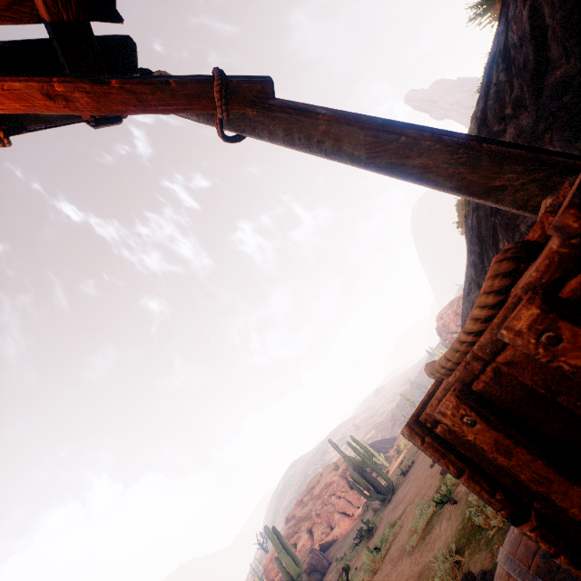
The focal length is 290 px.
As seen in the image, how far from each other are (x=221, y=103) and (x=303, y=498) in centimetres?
3300

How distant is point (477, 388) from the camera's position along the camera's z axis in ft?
2.13

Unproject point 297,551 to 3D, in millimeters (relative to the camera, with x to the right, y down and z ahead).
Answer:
(524, 20089, 22359)

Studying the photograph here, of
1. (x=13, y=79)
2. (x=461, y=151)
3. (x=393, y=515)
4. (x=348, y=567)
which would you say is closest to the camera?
(x=461, y=151)

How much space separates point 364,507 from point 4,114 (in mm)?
24716

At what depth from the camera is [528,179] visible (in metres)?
1.27

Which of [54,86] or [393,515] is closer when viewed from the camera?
[54,86]

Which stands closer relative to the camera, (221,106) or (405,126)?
(405,126)

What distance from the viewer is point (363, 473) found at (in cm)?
1519

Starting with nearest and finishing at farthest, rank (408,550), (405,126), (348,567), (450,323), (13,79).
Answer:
(405,126)
(13,79)
(408,550)
(348,567)
(450,323)

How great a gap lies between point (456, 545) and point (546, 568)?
4219 millimetres

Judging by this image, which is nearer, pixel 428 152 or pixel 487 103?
pixel 428 152

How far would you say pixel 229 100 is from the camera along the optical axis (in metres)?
1.96

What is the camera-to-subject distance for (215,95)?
1911mm

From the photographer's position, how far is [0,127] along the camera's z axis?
2.01 metres

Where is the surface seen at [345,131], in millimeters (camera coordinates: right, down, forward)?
(312, -906, 1652)

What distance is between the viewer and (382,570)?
24.0 ft

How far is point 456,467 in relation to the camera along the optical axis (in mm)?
718

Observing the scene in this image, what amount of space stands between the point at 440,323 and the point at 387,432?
132 ft

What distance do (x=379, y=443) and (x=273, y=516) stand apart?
5481cm

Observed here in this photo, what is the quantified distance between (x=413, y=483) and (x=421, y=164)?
13082 mm

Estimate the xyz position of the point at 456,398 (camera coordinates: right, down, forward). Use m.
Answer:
(0.36, 0.24, 0.64)

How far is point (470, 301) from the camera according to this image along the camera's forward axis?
4.50 metres
